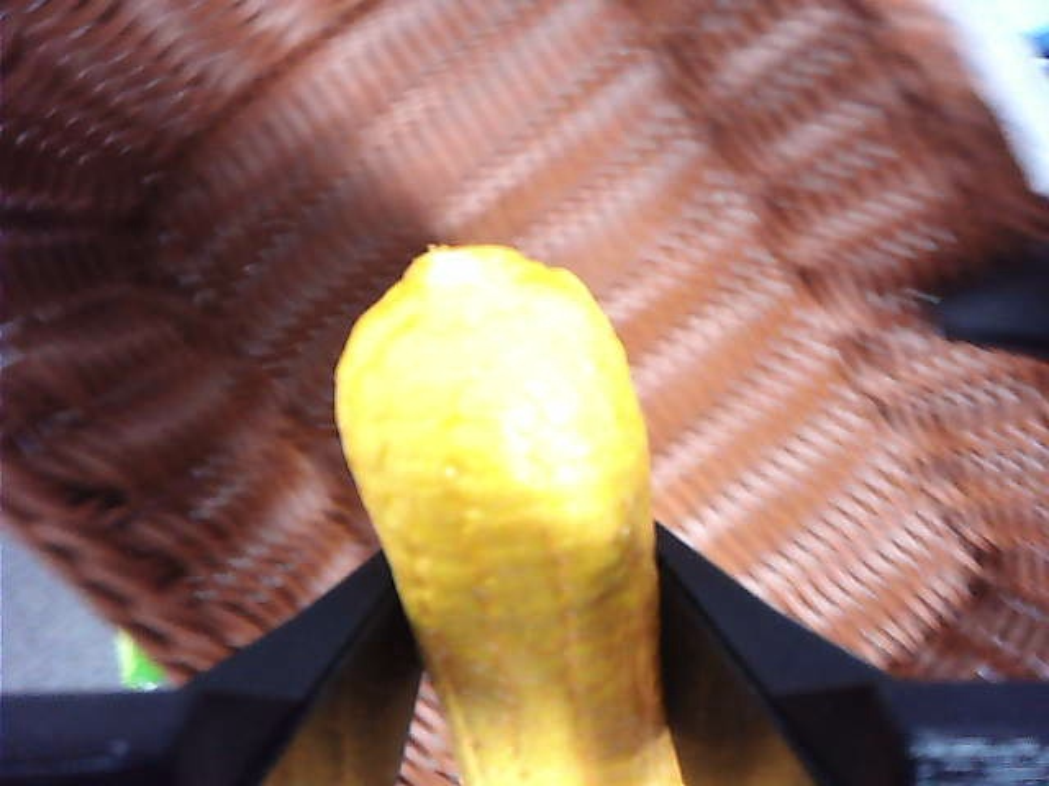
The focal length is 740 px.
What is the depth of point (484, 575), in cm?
10.2
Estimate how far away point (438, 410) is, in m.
0.094
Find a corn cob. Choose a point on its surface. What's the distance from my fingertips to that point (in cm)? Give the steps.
Where the fingertips would meet: at (536, 544), depth ~ 13.3 cm
Corn cob: at (494, 493), depth ~ 9.6 cm
Forward = object depth - fingertip depth = 9.6 - 13.3 = -3.7 cm
Right of the fingertips ~ -0.5 cm
Down from the fingertips ~ -1.4 cm
Total distance = sqrt(forward**2 + right**2 + down**2) = sqrt((-3.7)**2 + (-0.5)**2 + (-1.4)**2) = 4.0 cm
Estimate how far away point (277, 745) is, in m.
0.085
